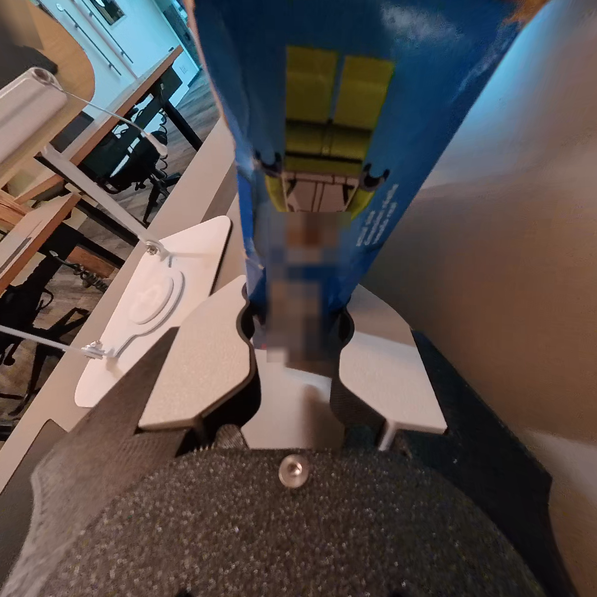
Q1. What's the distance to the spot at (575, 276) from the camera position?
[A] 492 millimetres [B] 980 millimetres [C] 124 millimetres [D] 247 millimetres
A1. C

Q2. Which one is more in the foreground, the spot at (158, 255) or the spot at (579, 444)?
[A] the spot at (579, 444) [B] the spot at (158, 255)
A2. A

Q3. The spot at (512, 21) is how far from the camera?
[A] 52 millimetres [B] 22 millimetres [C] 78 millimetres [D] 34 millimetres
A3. D

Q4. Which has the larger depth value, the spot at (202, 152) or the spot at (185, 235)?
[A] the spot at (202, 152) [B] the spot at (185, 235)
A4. A

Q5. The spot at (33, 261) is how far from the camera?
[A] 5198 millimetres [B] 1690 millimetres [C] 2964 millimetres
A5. B

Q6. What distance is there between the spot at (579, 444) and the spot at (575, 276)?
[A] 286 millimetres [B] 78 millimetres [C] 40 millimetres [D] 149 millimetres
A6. B

